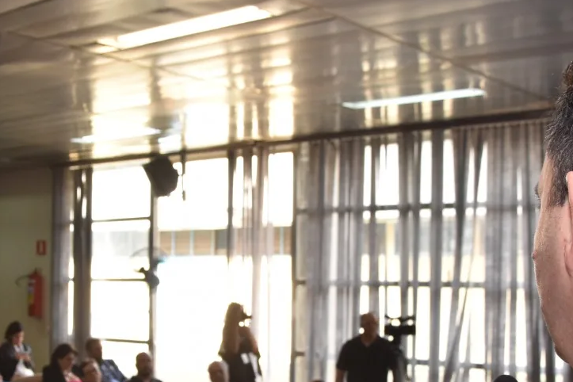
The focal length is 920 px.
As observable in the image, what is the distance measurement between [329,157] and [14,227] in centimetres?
546

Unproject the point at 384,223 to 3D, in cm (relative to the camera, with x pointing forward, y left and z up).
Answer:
(955, -100, -34)

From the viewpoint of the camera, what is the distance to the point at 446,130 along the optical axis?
9.14 meters

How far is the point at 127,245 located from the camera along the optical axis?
12080 mm

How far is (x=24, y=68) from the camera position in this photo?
22.1 feet

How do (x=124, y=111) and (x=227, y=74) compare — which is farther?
(x=124, y=111)

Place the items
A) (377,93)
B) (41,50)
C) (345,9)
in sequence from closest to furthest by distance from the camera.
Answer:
(345,9), (41,50), (377,93)

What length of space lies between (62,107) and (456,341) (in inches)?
169

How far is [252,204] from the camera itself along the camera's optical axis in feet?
34.7

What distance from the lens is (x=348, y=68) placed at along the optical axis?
673 centimetres

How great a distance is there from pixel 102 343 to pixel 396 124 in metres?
5.21

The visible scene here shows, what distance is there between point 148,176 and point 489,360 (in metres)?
4.72

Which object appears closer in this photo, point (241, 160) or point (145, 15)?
point (145, 15)

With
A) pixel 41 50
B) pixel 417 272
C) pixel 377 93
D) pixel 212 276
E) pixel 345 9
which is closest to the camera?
pixel 345 9

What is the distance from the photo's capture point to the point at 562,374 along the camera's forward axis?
8.12 m

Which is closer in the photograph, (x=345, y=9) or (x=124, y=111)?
(x=345, y=9)

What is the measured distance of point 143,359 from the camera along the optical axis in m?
9.57

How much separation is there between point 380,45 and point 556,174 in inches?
214

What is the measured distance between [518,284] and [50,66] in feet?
15.2

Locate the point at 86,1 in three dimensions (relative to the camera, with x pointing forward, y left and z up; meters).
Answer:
(5.12, 1.10, 1.03)

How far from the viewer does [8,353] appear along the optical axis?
1011 cm

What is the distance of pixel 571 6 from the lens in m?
5.23

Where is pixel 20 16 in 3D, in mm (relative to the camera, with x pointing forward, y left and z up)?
(5388, 1550, 1011)
